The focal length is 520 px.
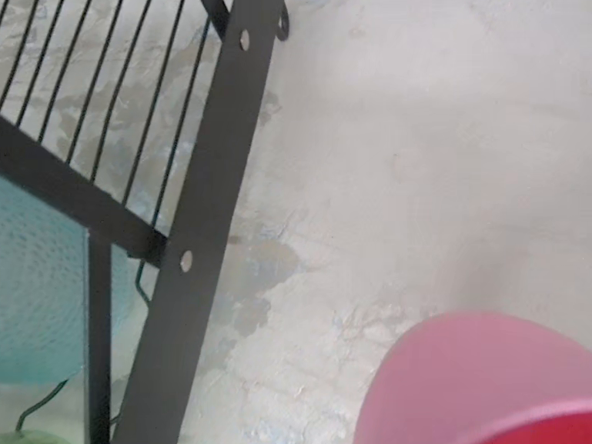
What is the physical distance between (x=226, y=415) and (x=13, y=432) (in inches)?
3.65

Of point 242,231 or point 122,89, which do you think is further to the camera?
point 122,89

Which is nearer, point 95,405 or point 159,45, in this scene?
point 95,405

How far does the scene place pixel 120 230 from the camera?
175mm

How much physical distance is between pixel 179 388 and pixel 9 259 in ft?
0.259

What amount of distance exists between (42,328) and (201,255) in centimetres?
6.3

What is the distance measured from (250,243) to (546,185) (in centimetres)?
14.7

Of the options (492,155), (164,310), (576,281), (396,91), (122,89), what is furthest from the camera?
(122,89)

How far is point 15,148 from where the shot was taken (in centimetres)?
13.2

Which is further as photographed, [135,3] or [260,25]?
[135,3]

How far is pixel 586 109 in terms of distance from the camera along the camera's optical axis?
9.71 inches

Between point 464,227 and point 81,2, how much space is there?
9.98 inches

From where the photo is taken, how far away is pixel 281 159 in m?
0.276

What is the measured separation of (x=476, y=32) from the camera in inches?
10.76

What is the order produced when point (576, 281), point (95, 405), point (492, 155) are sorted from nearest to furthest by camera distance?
1. point (95, 405)
2. point (576, 281)
3. point (492, 155)

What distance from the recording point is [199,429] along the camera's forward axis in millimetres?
242

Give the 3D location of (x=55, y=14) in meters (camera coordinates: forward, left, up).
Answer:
(0.329, 0.138, 0.112)

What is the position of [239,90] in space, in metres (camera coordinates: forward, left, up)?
(0.243, 0.024, 0.055)

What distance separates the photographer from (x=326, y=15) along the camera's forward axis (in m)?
0.298

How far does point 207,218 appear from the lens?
0.225 metres

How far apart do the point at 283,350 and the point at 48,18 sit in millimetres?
234

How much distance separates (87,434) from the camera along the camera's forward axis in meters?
0.174

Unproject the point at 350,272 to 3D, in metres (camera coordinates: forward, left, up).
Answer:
(0.249, -0.028, -0.024)
